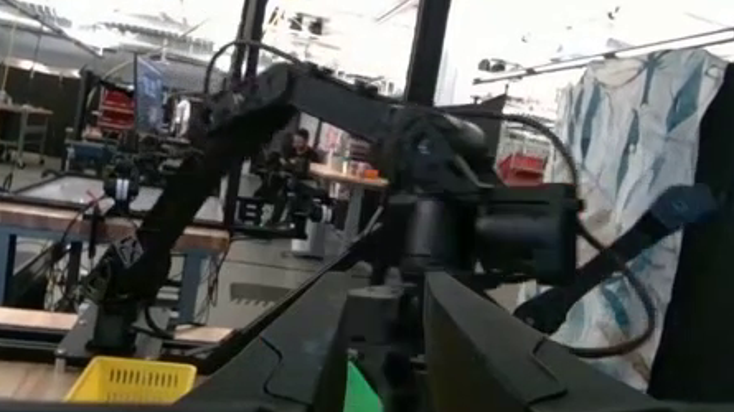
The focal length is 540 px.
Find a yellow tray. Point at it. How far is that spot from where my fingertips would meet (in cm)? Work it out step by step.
Where the fingertips would meet: pixel (391, 300), depth ≈ 11.0 cm
Yellow tray: pixel (131, 381), depth ≈ 60.3 cm
Forward = object depth − fingertip depth = 60.3 − 11.0 = 49.3 cm
Right of the fingertips ≈ -24.9 cm
Down from the fingertips ≈ 17.9 cm
Total distance = √(forward² + right² + down²) = √(49.3² + (-24.9)² + 17.9²) = 58.1 cm
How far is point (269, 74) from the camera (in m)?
0.542
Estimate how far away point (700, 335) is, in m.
1.688
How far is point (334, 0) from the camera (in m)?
4.921
